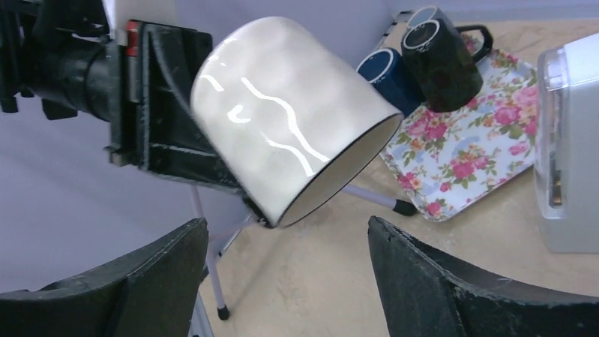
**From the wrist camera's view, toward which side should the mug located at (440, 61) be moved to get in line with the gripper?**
Left.

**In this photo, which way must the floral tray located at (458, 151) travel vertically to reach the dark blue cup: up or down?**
Up.

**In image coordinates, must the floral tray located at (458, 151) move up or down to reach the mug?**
Up.

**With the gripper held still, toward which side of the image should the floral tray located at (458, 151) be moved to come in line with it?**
Left.

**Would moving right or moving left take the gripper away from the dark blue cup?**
Left.

